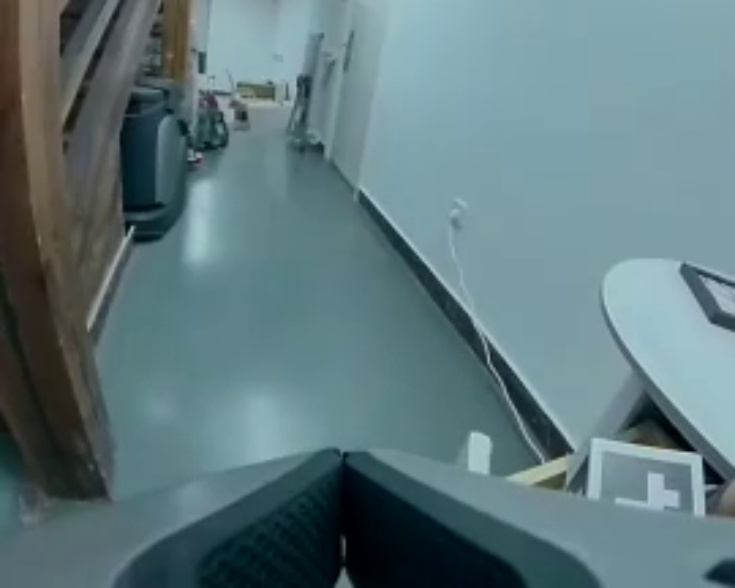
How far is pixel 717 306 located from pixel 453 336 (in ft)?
3.979

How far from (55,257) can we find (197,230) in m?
1.510

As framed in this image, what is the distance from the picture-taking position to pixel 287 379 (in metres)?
1.262

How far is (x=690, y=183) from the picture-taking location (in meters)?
0.753

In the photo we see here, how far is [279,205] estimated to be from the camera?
7.965 ft

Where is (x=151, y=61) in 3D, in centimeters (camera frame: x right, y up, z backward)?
(-121.9, 131.1, -191.8)

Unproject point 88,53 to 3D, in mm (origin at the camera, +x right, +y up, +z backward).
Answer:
(-589, 505, -669)

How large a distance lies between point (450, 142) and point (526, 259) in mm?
674

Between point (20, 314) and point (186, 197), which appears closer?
point (20, 314)

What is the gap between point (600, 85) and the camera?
37.09 inches

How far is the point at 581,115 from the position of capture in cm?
101.9

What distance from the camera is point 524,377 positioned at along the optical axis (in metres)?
1.296

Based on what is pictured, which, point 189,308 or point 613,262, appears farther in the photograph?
point 189,308

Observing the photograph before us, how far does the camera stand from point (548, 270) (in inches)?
46.78

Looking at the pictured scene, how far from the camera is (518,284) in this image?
1316mm

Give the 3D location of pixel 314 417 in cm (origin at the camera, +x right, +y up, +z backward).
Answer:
(-14.9, -35.9, -116.0)

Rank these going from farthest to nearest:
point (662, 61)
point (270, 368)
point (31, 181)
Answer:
1. point (270, 368)
2. point (662, 61)
3. point (31, 181)

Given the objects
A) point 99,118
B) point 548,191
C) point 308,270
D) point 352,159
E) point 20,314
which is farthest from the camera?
point 352,159

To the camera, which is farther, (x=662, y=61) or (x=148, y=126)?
(x=148, y=126)

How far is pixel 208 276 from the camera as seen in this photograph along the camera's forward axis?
1642 millimetres

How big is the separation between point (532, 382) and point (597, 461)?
1.148 metres

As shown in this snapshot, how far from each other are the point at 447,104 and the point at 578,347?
3.781ft

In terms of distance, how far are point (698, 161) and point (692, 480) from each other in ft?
2.795
